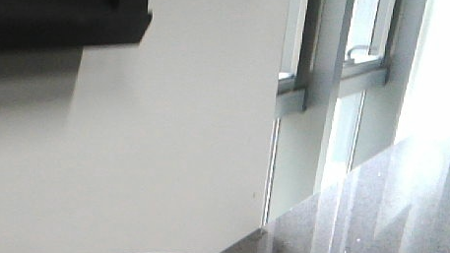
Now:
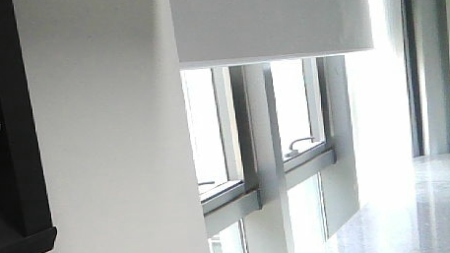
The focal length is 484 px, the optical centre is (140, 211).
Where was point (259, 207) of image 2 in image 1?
[302, 109]
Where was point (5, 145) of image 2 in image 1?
out of view
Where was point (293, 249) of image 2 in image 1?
[324, 162]
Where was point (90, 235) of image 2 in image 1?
[165, 59]
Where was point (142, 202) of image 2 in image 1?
[226, 40]
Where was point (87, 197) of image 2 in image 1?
[173, 8]
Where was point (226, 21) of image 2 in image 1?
out of view
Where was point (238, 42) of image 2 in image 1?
out of view
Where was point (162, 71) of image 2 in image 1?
out of view
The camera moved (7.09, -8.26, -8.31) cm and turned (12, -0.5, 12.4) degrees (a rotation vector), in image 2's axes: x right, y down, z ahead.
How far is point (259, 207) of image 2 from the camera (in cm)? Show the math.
Same point in image 1: (302, 109)
Lens distortion: small
With the camera's turn undone = (302, 109) rotated by (-12, 0.5, -12.4) degrees = (288, 179)
Disparity in x = 288 - 259 = 29 px
Pixels from centre = 288 - 140 = 148 px
Depth = (focal length · move right - pixels from centre · move ahead) / disparity = (484 · 7.09 - 148 · (-8.31)) / 29 = (3431.56 - (-1229.88)) / 29 = 4661.44 / 29 = 160.7 cm
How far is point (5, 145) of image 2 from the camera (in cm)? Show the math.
Same point in image 1: out of view, so can't triangulate
Depth by eye ≈ 42.8 cm
